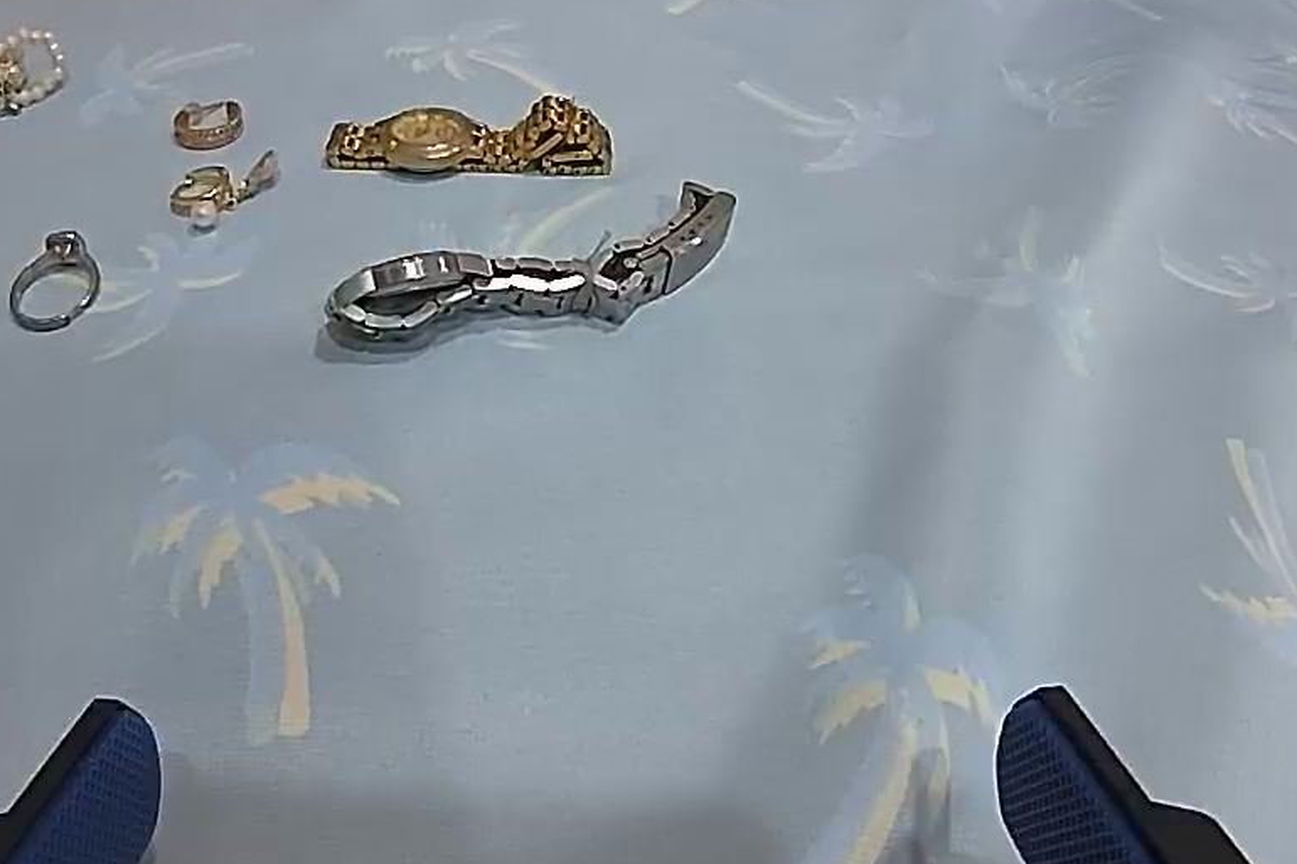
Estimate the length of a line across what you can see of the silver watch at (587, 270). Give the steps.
Real size ≈ 8.3 cm
Opposite edges: (332, 335), (726, 235)
Apparent size = √((726 - 332)² + (335 - 235)²) = 406 px
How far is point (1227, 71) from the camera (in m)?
0.315
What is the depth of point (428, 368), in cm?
18.8
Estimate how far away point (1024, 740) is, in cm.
10.4
